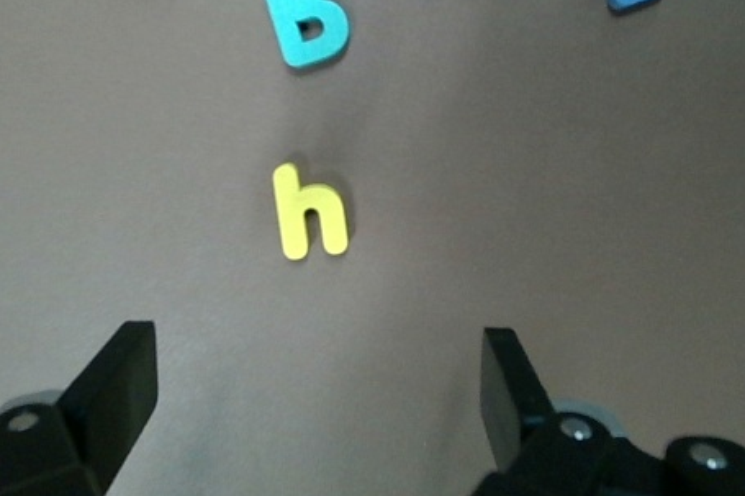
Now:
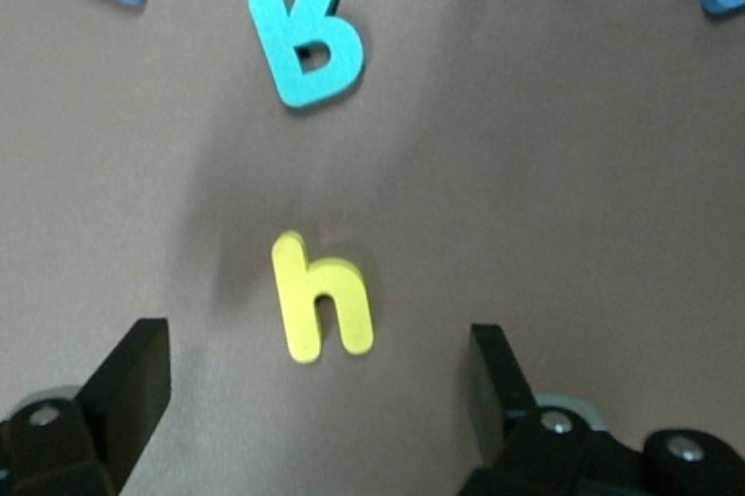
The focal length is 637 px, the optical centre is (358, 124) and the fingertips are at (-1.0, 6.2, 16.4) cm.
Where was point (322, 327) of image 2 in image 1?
[309, 234]
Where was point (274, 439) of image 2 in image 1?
[270, 319]
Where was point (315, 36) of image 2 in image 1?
[312, 14]
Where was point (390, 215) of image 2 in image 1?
[365, 153]
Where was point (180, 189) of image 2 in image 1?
[204, 127]
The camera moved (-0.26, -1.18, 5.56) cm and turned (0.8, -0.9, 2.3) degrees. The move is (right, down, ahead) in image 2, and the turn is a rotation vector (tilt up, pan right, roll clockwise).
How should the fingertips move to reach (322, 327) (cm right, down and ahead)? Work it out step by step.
Match in image 1: (309, 234)
Lens distortion: small
Corrected for the turn = (309, 234) rotated by (-0.8, 0.9, -2.3) degrees = (324, 245)
Shift in y = 245 - 327 = -82 px
Pixels from centre = 245 - 124 = 121 px
Depth = (focal length * move down - pixels from centre * move ahead) / shift = (637 * (-1.18) - 121 * 5.56) / (-82) = (-751.66 - 672.76) / (-82) = -1424.42 / (-82) = 17.4 cm
Right of the camera = (x - centre x) * depth / focal length = (322 - 358) * 17.4 / 637 = -1.0 cm
Down from the camera = (y - centre y) * depth / focal length = (327 - 124) * 17.4 / 637 = 5.5 cm
From the fingertips = (right, down, depth) - fingertips = (-1.0, 5.5, 17.4) - (-1.0, 6.2, 16.4) = (0.0, -0.7, 1.0) cm
If I closed now, would that point be between the fingertips? maybe
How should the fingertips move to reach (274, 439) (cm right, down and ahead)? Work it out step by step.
Match in image 1: (270, 319)
Lens distortion: small
Corrected for the turn = (270, 319) rotated by (-0.8, 0.9, -2.3) degrees = (288, 332)
Shift in y = 332 - 439 = -107 px
Pixels from centre = 332 - 124 = 208 px
Depth = (focal length * move down - pixels from centre * move ahead) / shift = (637 * (-1.18) - 208 * 5.56) / (-107) = (-751.66 - 1156.48) / (-107) = -1908.14 / (-107) = 17.8 cm
Right of the camera = (x - centre x) * depth / focal length = (274 - 358) * 17.8 / 637 = -2.3 cm
Down from the camera = (y - centre y) * depth / focal length = (439 - 124) * 17.8 / 637 = 8.8 cm
From the fingertips = (right, down, depth) - fingertips = (-2.3, 8.8, 17.8) - (-1.0, 6.2, 16.4) = (-1.3, 2.6, 1.4) cm
If I closed now, would that point be between the fingertips? no
